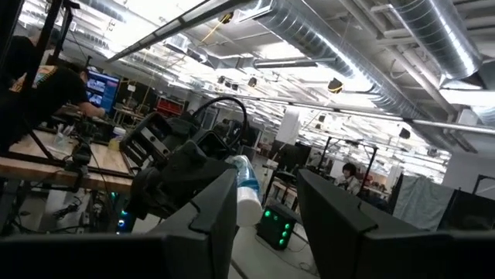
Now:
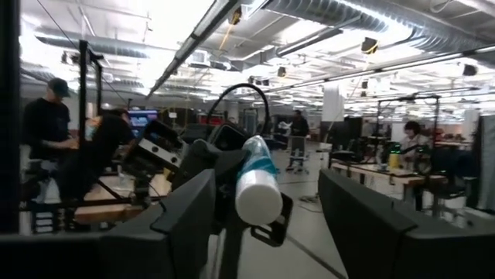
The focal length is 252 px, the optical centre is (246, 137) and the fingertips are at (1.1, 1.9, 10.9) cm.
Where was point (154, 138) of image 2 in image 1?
[153, 129]
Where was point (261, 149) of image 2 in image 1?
[250, 171]
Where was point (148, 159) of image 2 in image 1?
[141, 144]
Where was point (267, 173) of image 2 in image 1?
[254, 191]
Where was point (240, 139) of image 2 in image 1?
[219, 147]
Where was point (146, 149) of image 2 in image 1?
[145, 137]
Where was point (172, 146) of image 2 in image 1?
[163, 138]
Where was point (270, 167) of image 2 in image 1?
[256, 187]
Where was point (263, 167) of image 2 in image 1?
[251, 185]
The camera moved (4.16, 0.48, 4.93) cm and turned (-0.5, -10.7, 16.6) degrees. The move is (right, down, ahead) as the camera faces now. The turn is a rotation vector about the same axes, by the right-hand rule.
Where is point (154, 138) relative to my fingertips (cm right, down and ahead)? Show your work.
Match in image 1: (153, 129)
Lens distortion: small
Corrected for the turn = (153, 129) rotated by (0.5, 10.7, -16.6) degrees = (204, 146)
Shift in x = 204 − 154 = 50 px
Pixels from centre = 204 − 246 = -42 px
Depth = (focal length × move right − pixels from centre × move ahead) ÷ shift = (252 × 4.16 − (-42) × 4.93) ÷ 50 = (1048.32 − (-207.06)) ÷ 50 = 1255.38 ÷ 50 = 25.1 cm
Right of the camera = (x − centre x) × depth ÷ focal length = (154 − 246) × 25.1 ÷ 252 = -9.2 cm
Down from the camera = (y − centre y) × depth ÷ focal length = (138 − 137) × 25.1 ÷ 252 = 0.1 cm
Offset = (right, down, depth) − fingertips = (-9.2, 0.1, 25.1) − (1.1, 1.9, 10.9) = (-10.3, -1.8, 14.2) cm
Would the fingertips close on that exact spot? no
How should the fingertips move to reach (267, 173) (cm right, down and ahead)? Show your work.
Match in image 1: (254, 191)
Lens distortion: small
Corrected for the turn = (254, 191) rotated by (0.5, 10.7, -16.6) degrees = (317, 179)
Shift in x = 317 − 267 = 50 px
Pixels from centre = 317 − 246 = 71 px
Depth = (focal length × move right − pixels from centre × move ahead) ÷ shift = (252 × 4.16 − 71 × 4.93) ÷ 50 = (1048.32 − 350.03) ÷ 50 = 698.29 ÷ 50 = 14.0 cm
Right of the camera = (x − centre x) × depth ÷ focal length = (267 − 246) × 14.0 ÷ 252 = 1.2 cm
Down from the camera = (y − centre y) × depth ÷ focal length = (173 − 137) × 14.0 ÷ 252 = 2.0 cm
Offset = (right, down, depth) − fingertips = (1.2, 2.0, 14.0) − (1.1, 1.9, 10.9) = (0.1, 0.1, 3.1) cm
Would the fingertips close on that exact spot? no
